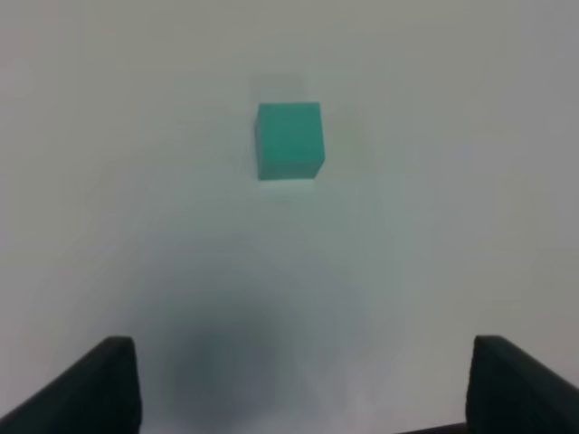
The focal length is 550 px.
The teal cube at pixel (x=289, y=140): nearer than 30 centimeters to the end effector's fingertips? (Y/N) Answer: Y
